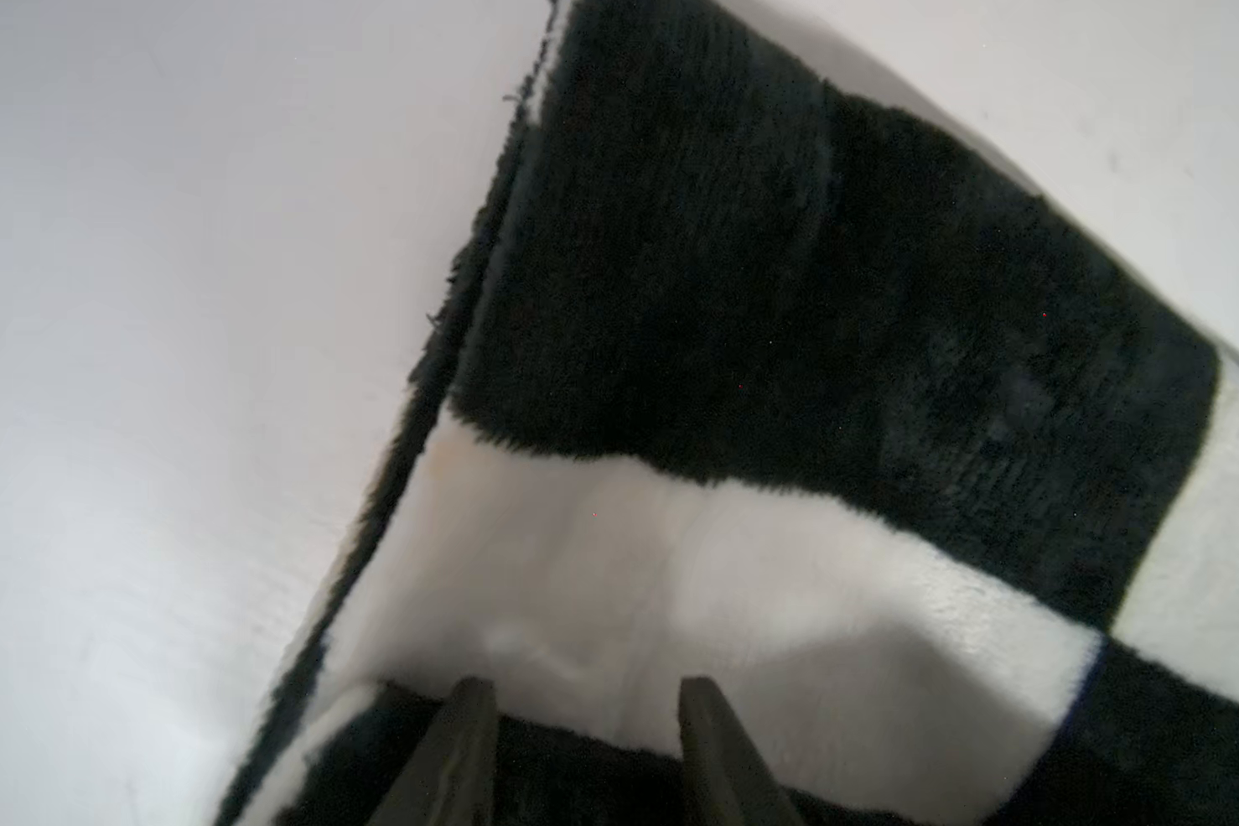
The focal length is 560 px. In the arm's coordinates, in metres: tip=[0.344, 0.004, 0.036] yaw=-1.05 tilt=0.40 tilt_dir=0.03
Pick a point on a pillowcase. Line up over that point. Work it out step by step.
Pillowcase: pixel (800, 283)
Where the gripper would land: (573, 620)
Offset right in the image ≈ 0.038 m
Offset up in the image ≈ 0.066 m
Image right, in the arm's axes = (cos(yaw), sin(yaw)) = (cos(-1.05), sin(-1.05)) = (0.498, -0.867)
Image up, in the arm's axes = (-sin(yaw), cos(yaw)) = (0.867, 0.498)
Move = offset right * image right + offset up * image up = 0.038 * (0.498, -0.867) + 0.066 * (0.867, 0.498) = (0.076, 0.000) m
Target = tip + move = (0.344, 0.004) + (0.076, 0.000) = (0.420, 0.004) m
Distance to move = sqrt(0.076^2 + 0.000^2) = 0.076 m
Lined up before moving (within 0.02 m)? 0.076 >= 0.02, so no
